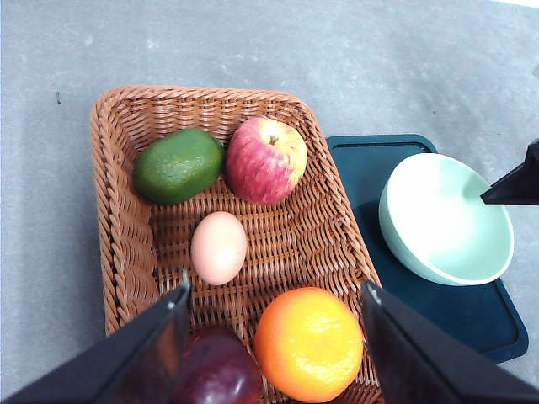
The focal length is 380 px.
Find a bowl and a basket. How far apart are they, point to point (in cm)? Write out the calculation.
Bowl: pixel (451, 239), depth ≈ 42.0 cm
Basket: pixel (304, 239), depth ≈ 35.5 cm
Gap in the image plane ≈ 16.5 cm
Depth gap = 42.0 − 35.5 = 6.5 cm
Distance = √(gap in the image plane² + depth gap²) = √(16.5² + 6.5²) = 17.7 cm
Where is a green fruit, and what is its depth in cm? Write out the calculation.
Pixel: (182, 163)
Opposite edges: (136, 189), (221, 144)
Span in the image = √((221 − 136)² + (189 − 144)²) = 96 px
Actual span ≈ 8.0 cm
Depth = focal length × actual span / span in the image = 380 × 8.0 / 96 = 31.7 cm
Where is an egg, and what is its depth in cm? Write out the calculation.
Pixel: (220, 239)
Opposite edges: (218, 211), (218, 284)
Span in the image = 284 − 211 = 73 px
Actual span ≈ 5.9 cm
Depth = focal length × actual span / span in the image = 380 × 5.9 / 73 = 30.7 cm
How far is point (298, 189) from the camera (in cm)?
37.2
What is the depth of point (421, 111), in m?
0.537
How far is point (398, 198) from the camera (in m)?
0.403
